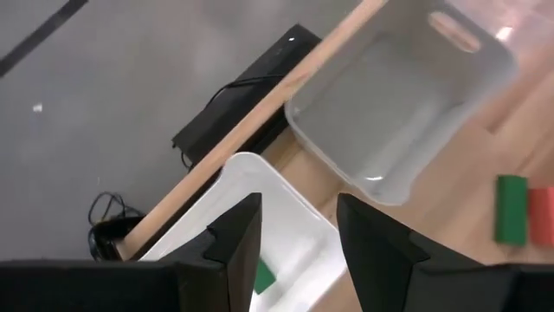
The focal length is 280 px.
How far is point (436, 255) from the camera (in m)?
0.062
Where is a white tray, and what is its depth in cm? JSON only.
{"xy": [303, 256], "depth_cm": 30.7}
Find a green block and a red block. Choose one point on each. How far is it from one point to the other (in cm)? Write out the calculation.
Green block: pixel (511, 229), depth ≈ 29.4 cm
Red block: pixel (541, 195), depth ≈ 29.3 cm
Gap in the image plane ≈ 4.8 cm
Depth gap = 29.4 − 29.3 = 0.1 cm
Straight-line distance = √(gap in the image plane² + depth gap²) = √(4.8² + 0.1²) = 4.8 cm
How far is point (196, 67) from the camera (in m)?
1.225
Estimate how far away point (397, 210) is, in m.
0.311
